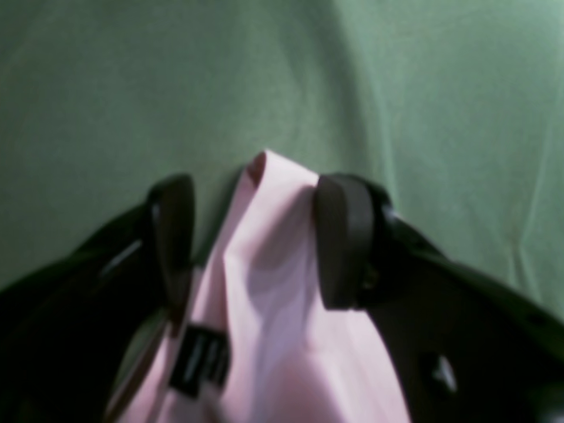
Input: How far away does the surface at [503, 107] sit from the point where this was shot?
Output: 194mm, roughly.
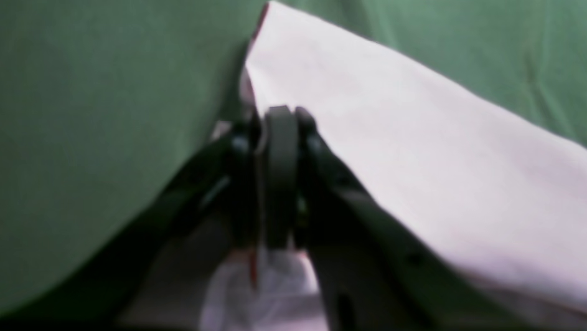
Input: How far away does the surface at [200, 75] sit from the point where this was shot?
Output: 150mm, roughly.
